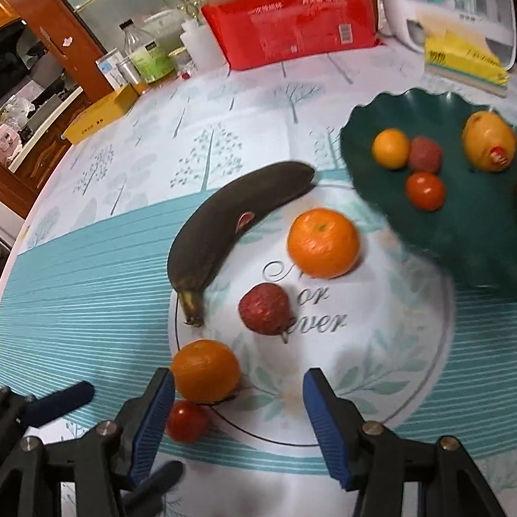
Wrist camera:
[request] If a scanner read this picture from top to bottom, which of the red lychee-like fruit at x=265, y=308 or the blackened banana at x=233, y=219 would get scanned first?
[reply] The blackened banana
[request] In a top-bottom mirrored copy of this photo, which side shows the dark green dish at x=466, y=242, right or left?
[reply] Right
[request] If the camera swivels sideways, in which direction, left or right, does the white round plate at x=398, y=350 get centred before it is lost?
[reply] Right
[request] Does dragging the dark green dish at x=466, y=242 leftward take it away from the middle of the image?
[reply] No
